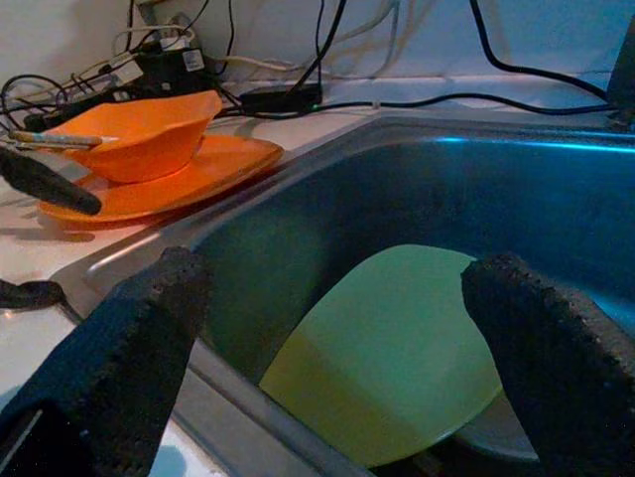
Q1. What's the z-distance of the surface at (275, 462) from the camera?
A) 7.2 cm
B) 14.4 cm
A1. B) 14.4 cm

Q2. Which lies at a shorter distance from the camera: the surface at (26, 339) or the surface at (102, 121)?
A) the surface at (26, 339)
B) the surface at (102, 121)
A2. A) the surface at (26, 339)

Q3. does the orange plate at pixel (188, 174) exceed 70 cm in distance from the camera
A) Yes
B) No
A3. B) No

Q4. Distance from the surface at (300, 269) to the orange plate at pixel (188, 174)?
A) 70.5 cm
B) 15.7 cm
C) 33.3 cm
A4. B) 15.7 cm

